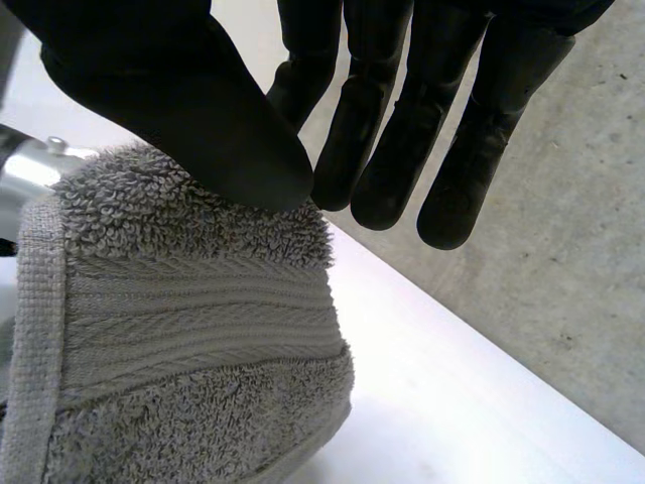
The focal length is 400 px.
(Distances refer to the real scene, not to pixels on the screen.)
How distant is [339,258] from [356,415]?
36.8 centimetres

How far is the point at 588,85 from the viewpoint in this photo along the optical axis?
56.1 centimetres

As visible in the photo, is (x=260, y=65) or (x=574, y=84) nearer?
(x=574, y=84)

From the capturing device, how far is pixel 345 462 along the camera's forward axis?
0.341 metres

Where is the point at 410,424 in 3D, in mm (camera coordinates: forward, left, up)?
(410, -95, -192)

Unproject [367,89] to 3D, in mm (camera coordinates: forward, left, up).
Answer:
(142, -17, 54)

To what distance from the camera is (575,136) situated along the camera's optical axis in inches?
22.56

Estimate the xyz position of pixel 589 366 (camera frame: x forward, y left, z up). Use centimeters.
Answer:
(57.1, -39.3, -18.6)

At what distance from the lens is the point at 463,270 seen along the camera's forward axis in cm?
69.3

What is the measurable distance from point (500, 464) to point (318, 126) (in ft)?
2.355

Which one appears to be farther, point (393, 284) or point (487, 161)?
point (393, 284)

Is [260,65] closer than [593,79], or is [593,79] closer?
[593,79]

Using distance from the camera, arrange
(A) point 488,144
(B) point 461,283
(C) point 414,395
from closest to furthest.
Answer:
(A) point 488,144 < (C) point 414,395 < (B) point 461,283

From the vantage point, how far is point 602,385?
56.2cm

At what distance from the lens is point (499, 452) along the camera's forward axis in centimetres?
42.3

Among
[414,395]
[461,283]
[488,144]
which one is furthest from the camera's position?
[461,283]

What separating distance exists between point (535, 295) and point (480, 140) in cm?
58.9

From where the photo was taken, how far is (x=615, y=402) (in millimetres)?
553

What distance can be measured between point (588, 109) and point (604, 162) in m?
0.081

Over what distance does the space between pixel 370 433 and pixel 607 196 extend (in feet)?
1.524

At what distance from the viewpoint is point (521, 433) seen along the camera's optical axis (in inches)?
18.46

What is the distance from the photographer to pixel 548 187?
0.598 m

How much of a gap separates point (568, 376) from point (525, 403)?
0.367ft
